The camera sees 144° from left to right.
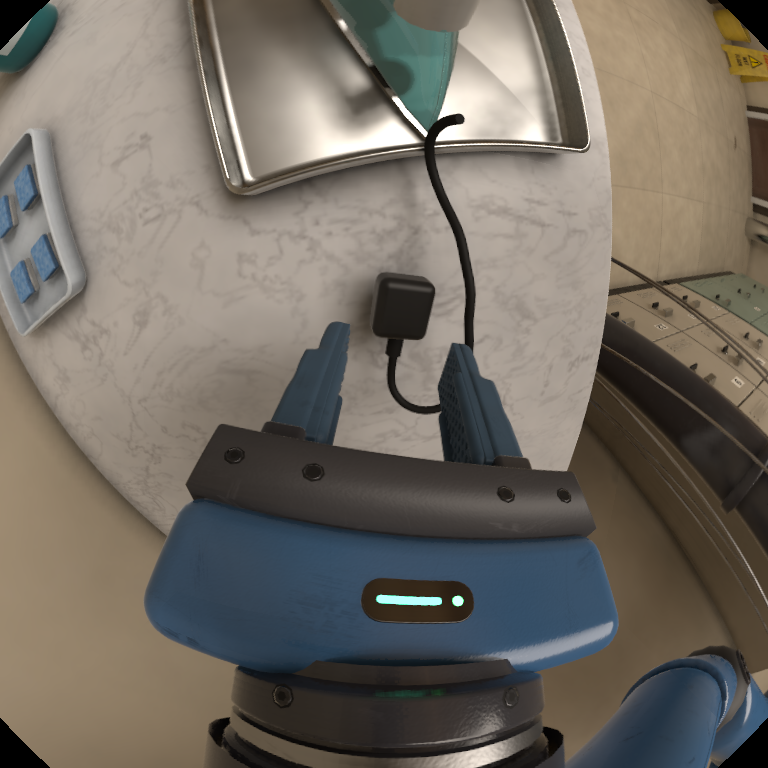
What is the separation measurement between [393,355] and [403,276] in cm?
5.3

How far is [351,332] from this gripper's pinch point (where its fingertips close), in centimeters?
8.6

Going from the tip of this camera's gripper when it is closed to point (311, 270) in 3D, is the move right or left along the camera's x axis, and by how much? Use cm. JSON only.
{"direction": "left", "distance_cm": 5.6}

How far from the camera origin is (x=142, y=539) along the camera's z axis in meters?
0.298

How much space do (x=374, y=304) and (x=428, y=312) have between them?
0.110 ft

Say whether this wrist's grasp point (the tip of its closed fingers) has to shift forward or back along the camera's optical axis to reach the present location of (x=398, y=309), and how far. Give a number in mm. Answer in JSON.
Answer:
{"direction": "forward", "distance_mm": 27}

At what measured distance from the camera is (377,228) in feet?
0.621

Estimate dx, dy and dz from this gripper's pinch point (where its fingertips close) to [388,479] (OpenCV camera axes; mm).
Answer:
(-5, 34, -90)

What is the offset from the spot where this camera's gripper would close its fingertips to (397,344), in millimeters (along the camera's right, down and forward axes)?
(3, -12, 46)

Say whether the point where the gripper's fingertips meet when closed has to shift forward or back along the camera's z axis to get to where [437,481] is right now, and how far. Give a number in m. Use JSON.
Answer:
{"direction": "back", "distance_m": 0.089}

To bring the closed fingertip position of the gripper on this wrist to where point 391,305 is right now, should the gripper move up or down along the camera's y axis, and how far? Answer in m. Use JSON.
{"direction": "up", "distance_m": 0.033}

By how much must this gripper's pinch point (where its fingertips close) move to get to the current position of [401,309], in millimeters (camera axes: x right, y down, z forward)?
(4, -31, 27)

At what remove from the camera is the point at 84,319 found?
0.171 m

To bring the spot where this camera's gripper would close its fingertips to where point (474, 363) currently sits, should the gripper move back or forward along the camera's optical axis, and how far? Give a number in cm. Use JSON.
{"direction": "back", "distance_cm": 2.1}

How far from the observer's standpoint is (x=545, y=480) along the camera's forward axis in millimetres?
68

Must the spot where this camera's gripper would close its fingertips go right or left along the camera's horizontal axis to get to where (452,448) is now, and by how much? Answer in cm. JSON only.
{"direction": "right", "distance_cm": 2.1}

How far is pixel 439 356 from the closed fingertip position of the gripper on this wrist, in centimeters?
10.9

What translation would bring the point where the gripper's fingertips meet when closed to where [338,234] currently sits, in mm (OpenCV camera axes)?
(-37, -86, 34)

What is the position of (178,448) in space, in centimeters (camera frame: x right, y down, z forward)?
(-21.1, 6.6, 26.1)

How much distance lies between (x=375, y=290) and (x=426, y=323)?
3.8 cm
